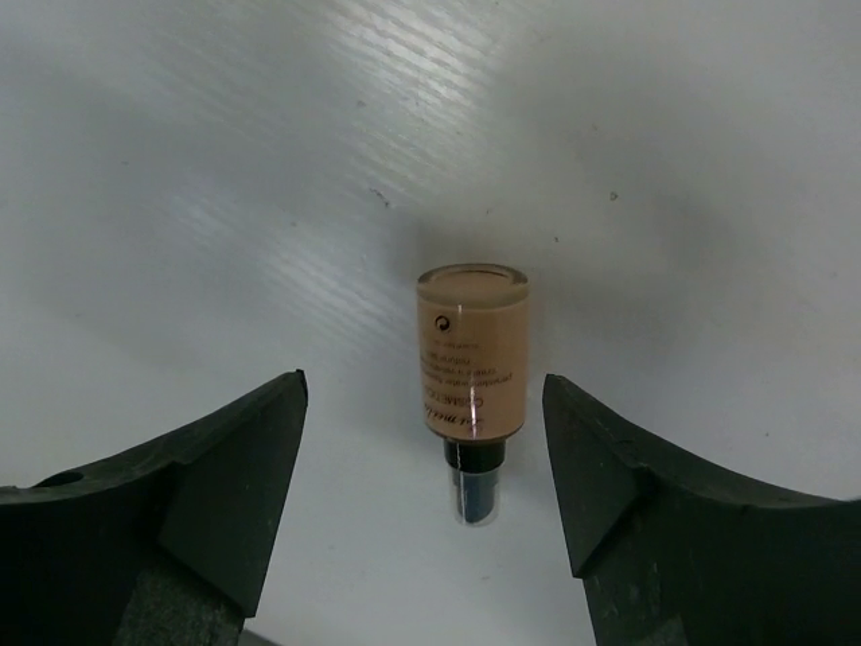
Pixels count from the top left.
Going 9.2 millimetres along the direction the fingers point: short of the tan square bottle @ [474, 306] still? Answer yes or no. yes
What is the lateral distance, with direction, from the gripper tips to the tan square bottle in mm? About 15 millimetres right.
